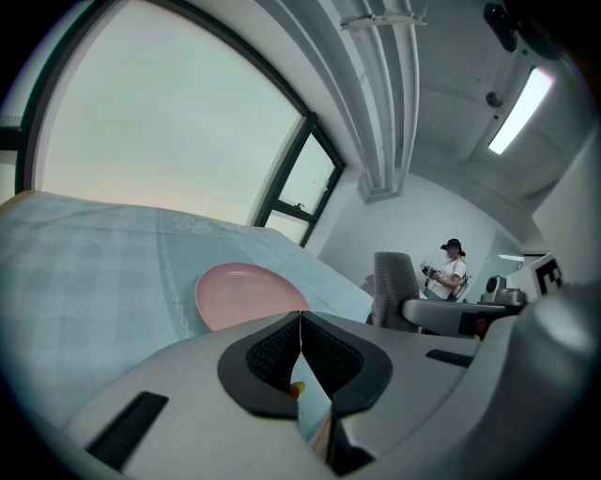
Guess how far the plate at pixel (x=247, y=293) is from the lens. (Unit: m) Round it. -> 0.31 meters
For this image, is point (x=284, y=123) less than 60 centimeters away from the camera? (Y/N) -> N
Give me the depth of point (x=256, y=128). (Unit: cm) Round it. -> 84 centimeters
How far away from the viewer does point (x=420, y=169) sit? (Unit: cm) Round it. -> 190 centimeters
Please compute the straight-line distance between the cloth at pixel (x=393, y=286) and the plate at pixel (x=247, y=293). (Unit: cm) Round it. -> 29 centimeters
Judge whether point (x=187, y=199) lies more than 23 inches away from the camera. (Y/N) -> Y
